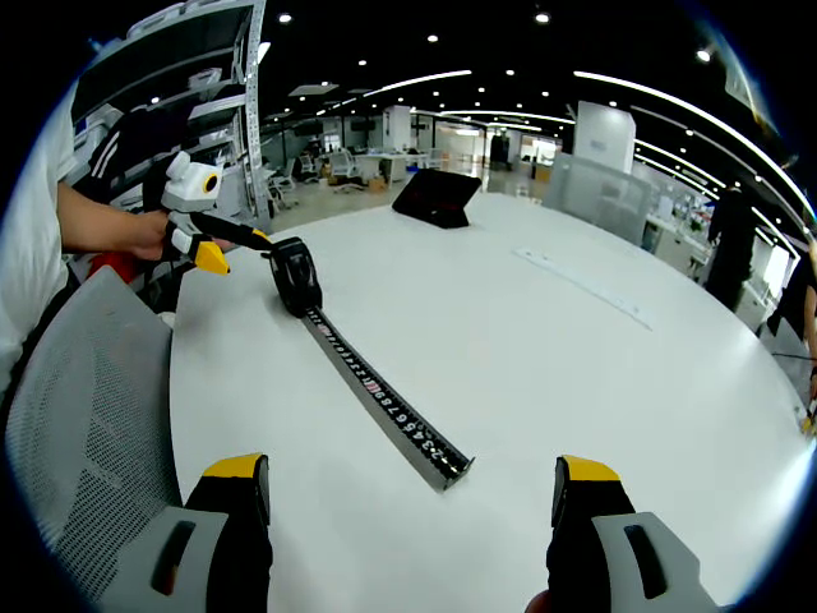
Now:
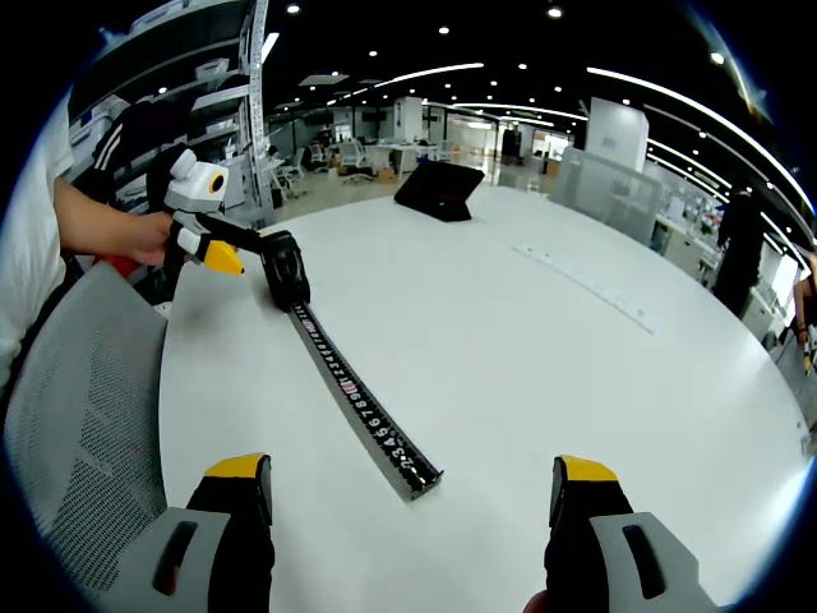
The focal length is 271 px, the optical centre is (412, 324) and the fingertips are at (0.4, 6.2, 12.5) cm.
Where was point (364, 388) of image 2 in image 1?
[388, 387]
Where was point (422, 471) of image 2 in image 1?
[452, 461]
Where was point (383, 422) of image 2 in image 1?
[410, 417]
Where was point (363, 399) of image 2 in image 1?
[387, 397]
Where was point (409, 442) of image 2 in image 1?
[437, 434]
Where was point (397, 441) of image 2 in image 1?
[426, 434]
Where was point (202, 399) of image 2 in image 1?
[214, 403]
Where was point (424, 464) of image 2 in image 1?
[454, 454]
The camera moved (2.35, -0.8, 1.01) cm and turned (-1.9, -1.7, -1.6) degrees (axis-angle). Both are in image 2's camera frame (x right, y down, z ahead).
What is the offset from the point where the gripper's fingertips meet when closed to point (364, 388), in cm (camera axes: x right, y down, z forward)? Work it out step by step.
In image 1: (388, 387)
Lens distortion: small
Corrected for the turn = (388, 387) rotated by (1.9, 1.7, 1.6) degrees = (395, 377)
Parallax in x = 395 - 364 = 31 px
Pixels from centre = 395 - 412 = -17 px
Depth = (focal length * move right - pixels from centre * move ahead) / parallax = (271 * 2.35 - (-17) * 1.01) / 31 = (636.85 - (-17.17)) / 31 = 654.02 / 31 = 21.1 cm
Right of the camera: about -3.8 cm
Down from the camera: about 5.2 cm
Offset = (right, down, depth) - fingertips = (-3.8, 5.2, 21.1) - (0.4, 6.2, 12.5) = (-4.2, -1.0, 8.6) cm
Would closing now pinch that exact spot? no
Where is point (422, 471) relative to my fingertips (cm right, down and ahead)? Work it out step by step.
In image 1: (452, 461)
Lens distortion: too large to triangulate
Depth by eye: about 15.8 cm
Right of the camera: about 0.6 cm
Down from the camera: about 9.5 cm
Offset = (right, down, depth) - fingertips = (0.6, 9.5, 15.8) - (0.4, 6.2, 12.5) = (0.2, 3.3, 3.3) cm
Would closing now pinch that exact spot? no
